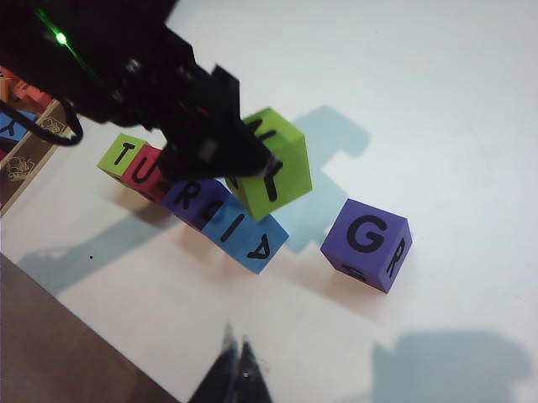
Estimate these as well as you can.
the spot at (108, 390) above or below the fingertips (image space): below
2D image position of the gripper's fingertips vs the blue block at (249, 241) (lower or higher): lower
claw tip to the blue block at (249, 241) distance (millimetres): 265
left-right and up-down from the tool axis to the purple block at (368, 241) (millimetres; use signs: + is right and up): [78, -99]
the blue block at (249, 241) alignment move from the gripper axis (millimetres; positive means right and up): [-19, -140]
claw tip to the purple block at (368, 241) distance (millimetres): 214
